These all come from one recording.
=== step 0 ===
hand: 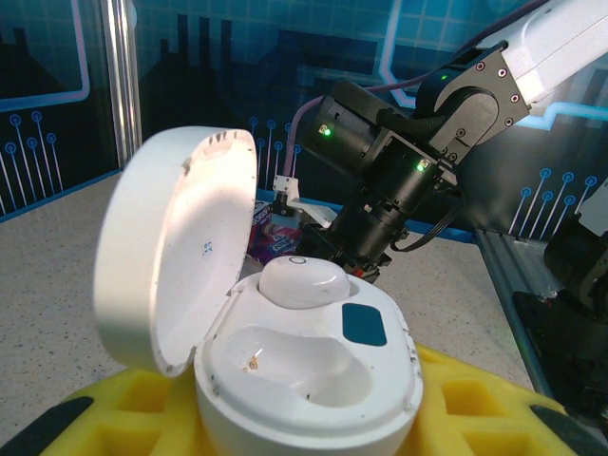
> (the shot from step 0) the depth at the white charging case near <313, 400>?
approx. 0.055 meters
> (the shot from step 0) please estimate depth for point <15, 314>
approx. 0.374 meters
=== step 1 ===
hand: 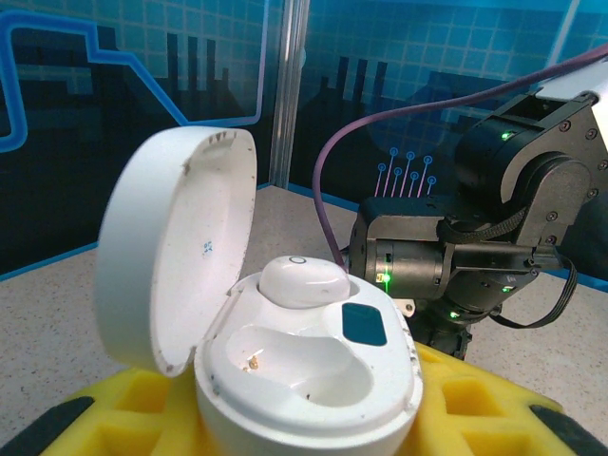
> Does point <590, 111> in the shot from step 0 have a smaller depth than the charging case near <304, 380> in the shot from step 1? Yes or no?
no
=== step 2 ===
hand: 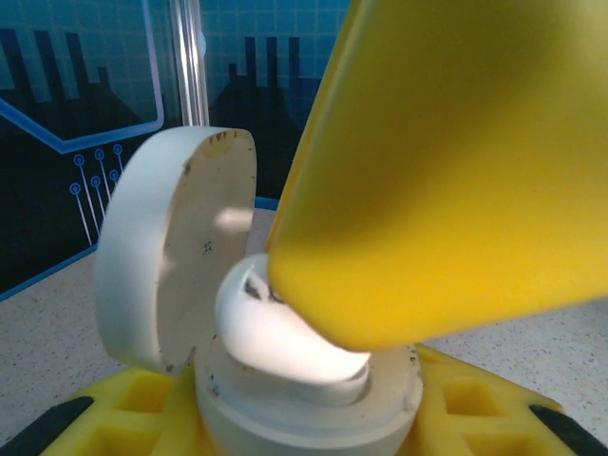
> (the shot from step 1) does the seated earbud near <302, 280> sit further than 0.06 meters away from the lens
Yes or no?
yes
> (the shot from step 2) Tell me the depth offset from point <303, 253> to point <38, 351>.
approx. 0.329 meters
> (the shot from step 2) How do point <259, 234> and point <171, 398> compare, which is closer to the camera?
point <171, 398>
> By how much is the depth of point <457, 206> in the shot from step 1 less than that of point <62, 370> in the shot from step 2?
0.081 meters
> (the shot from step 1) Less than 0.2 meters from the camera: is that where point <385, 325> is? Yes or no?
yes
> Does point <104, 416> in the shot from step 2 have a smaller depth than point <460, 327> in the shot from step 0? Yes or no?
yes
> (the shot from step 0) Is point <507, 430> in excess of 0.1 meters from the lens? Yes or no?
no
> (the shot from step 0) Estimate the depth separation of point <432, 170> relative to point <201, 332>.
approx. 0.239 meters
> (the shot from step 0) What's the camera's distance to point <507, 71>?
approx. 0.267 meters
